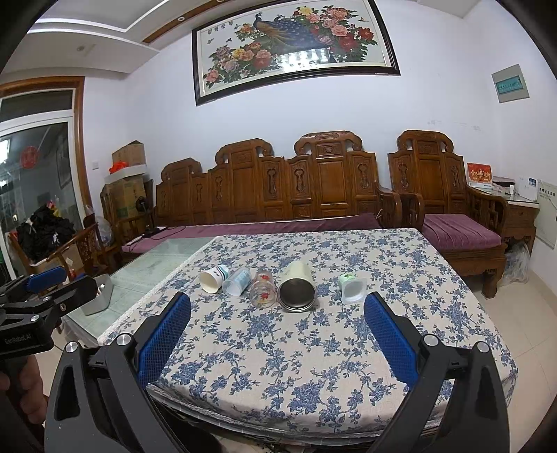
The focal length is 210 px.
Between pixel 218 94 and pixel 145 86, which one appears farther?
pixel 145 86

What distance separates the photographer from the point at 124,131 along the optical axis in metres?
1.98

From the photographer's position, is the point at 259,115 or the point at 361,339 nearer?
the point at 361,339

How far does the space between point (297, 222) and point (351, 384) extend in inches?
51.76

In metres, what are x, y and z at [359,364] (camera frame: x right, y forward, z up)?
(0.145, 0.308, -0.229)

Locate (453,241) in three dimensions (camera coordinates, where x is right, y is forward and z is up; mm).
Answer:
(922, 843, -34)

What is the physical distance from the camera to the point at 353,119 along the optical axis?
1.40 m

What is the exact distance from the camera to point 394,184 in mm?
1410

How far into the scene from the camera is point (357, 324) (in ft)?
1.34

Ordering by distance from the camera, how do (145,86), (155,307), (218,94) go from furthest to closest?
(145,86) → (218,94) → (155,307)

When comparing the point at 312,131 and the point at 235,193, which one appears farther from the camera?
the point at 235,193

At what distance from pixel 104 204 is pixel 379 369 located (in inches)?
100.03

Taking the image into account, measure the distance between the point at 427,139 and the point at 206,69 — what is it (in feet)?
6.66

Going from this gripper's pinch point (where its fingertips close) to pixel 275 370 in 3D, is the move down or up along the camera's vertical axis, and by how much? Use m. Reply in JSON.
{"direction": "down", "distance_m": 0.206}

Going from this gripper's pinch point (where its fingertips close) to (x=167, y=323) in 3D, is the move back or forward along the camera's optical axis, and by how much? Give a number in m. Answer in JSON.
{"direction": "back", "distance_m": 0.045}

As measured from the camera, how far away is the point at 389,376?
0.27 meters

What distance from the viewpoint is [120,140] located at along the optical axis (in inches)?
80.23

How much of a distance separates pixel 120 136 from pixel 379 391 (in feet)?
10.55

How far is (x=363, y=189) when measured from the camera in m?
1.47

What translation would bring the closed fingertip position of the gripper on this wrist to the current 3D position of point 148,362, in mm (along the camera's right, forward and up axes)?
(-53, -67, -14)

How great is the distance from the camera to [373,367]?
0.29m

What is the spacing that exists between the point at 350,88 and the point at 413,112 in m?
0.54

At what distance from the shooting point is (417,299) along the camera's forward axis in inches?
16.82

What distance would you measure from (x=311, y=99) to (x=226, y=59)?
91.6 centimetres

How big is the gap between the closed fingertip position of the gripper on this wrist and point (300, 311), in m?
0.38

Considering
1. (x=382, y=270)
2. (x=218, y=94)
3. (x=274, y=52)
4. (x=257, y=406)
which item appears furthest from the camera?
(x=218, y=94)

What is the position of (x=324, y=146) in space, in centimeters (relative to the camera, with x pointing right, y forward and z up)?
(35.6, 150.7, 67.3)
